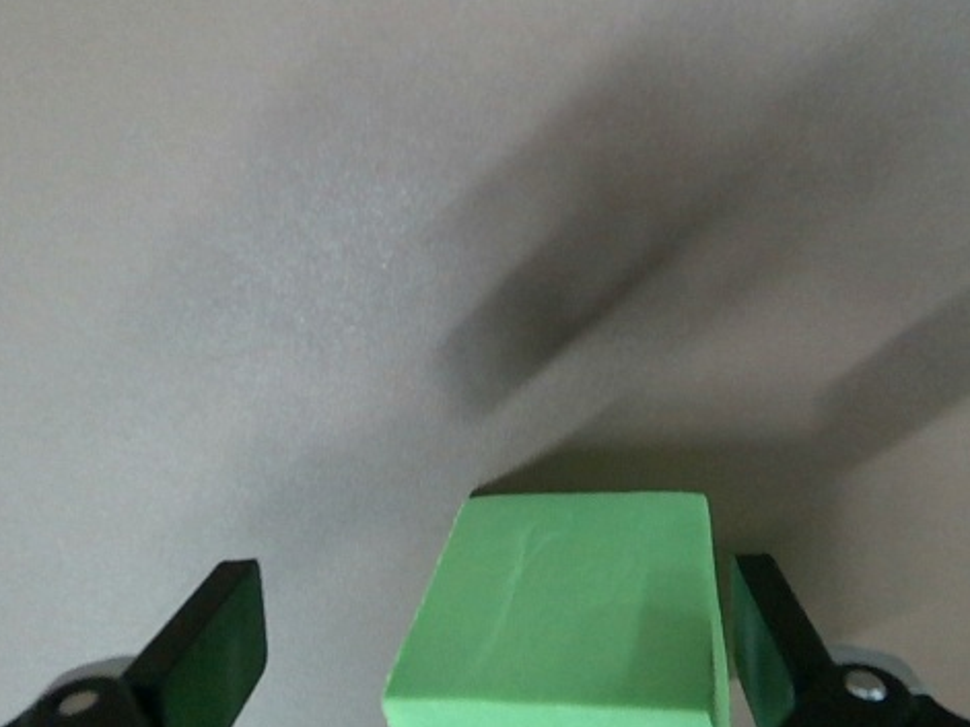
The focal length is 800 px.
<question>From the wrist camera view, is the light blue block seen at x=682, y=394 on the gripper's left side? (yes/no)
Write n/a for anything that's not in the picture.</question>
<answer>n/a</answer>
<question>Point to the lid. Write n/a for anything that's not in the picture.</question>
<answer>n/a</answer>
